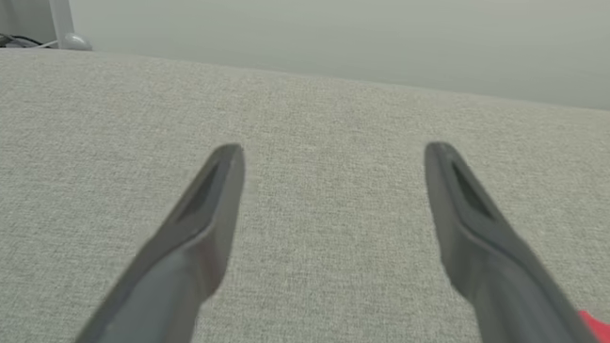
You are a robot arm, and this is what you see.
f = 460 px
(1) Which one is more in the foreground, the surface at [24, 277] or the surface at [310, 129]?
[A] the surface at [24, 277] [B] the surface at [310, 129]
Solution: A
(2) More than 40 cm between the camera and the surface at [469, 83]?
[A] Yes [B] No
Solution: A
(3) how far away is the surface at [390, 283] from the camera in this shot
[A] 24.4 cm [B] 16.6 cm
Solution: A
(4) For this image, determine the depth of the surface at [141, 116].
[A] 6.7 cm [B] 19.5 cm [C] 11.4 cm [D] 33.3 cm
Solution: D
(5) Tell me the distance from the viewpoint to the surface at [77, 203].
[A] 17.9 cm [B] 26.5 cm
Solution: B
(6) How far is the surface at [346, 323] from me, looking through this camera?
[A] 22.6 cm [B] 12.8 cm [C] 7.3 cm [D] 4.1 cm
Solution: A
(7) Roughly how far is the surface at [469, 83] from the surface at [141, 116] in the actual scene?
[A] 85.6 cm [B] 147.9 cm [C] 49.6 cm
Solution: C
